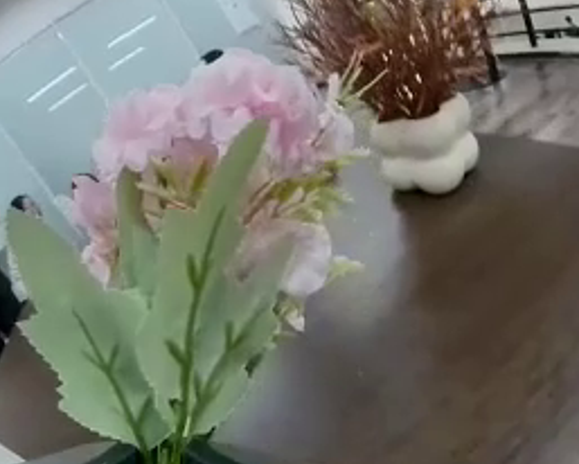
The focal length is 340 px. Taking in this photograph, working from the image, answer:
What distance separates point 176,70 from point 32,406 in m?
3.577

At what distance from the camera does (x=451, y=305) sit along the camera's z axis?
24.5 cm

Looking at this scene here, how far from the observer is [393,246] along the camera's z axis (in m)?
0.326

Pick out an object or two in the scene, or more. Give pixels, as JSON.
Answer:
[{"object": "blooms", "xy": [197, 149]}]

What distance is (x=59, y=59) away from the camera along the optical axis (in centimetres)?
268.6

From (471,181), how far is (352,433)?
0.921ft

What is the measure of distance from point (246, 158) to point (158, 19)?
3.856 meters

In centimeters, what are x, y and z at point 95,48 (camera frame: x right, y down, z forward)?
(-176.6, -190.9, 282.7)

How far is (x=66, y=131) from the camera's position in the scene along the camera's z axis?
9.413 feet

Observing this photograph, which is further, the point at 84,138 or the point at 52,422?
the point at 84,138

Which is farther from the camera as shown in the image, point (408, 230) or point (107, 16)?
point (107, 16)

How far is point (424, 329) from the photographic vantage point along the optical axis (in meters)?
0.236

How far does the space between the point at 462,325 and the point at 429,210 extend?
0.481ft

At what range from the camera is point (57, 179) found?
2922mm

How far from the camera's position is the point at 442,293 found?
257 millimetres

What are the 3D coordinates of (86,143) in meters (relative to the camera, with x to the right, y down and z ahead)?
(-1.969, -0.966, 2.985)

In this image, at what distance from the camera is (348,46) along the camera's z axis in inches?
11.03

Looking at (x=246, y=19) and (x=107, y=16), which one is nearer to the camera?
(x=107, y=16)
